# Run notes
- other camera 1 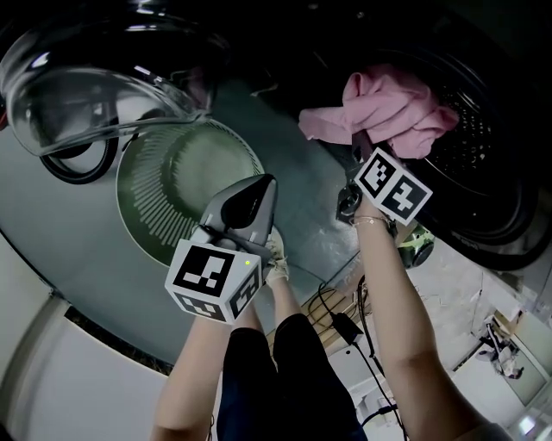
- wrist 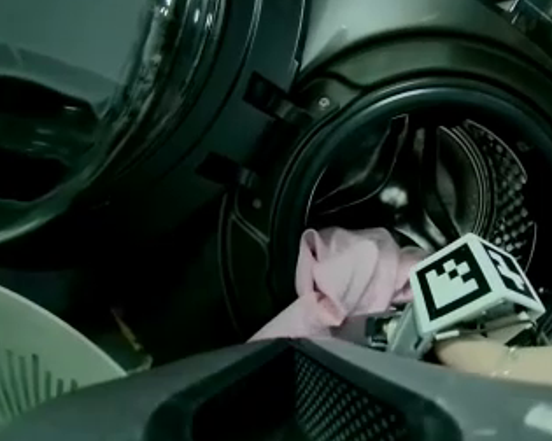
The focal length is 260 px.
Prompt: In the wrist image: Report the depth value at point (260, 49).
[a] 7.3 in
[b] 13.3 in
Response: [a]

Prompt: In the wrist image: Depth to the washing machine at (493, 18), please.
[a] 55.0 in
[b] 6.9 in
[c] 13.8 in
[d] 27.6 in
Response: [b]

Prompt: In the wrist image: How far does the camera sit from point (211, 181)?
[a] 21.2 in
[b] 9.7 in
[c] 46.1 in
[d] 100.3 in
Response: [b]

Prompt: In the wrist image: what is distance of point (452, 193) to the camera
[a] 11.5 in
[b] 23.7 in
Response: [b]

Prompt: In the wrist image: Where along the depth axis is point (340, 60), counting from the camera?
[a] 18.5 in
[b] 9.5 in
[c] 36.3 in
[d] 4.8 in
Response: [b]

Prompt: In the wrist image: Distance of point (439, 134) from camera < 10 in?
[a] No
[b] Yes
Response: [a]

